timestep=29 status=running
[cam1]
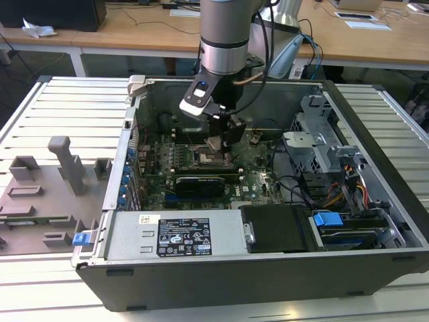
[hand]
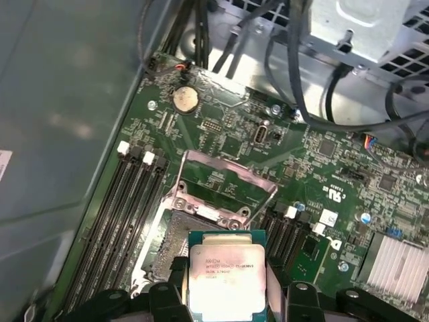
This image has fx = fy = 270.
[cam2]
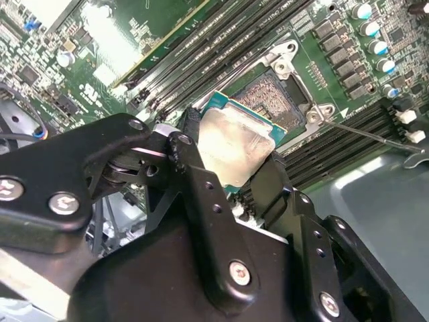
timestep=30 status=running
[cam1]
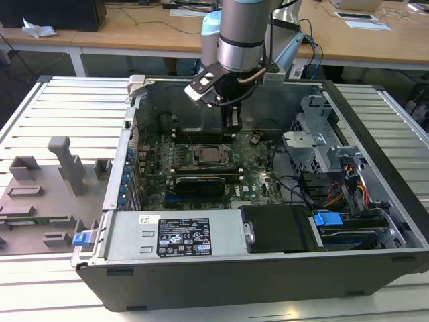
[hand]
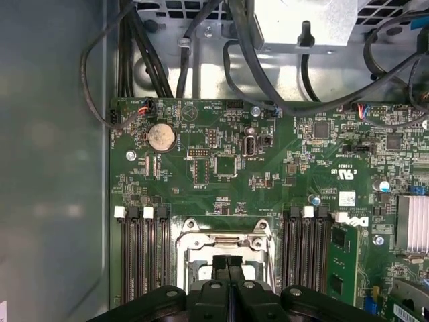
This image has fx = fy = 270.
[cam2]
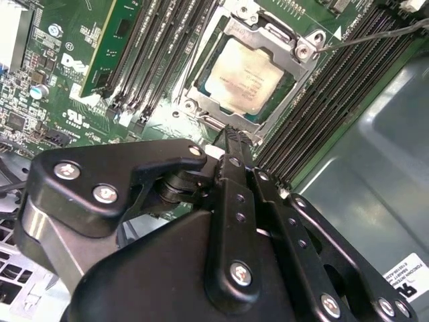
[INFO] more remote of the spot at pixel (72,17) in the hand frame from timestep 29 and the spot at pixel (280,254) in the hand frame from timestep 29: The spot at pixel (280,254) in the hand frame from timestep 29.
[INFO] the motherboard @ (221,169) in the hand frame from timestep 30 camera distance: 205 mm.
